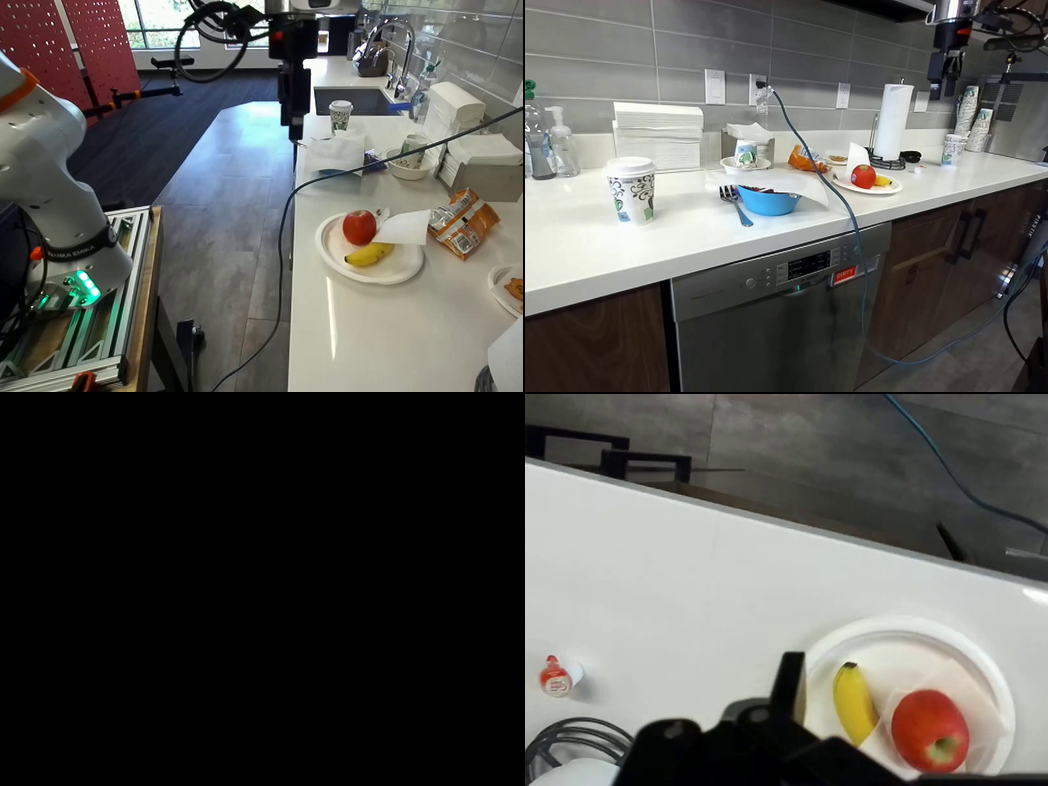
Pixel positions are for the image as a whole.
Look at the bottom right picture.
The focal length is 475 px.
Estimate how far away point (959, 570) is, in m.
0.430
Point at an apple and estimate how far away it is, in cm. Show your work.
Location: (926, 727)
Opposite edges: (891, 731), (969, 731)
Size in the image = 969 - 891 = 78 px
True size ≈ 6.9 cm
Distance from the camera = focal length · true size / size in the image = 475 · 6.9 / 78 = 42.0 cm
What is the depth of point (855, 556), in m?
0.437
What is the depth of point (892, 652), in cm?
45.9
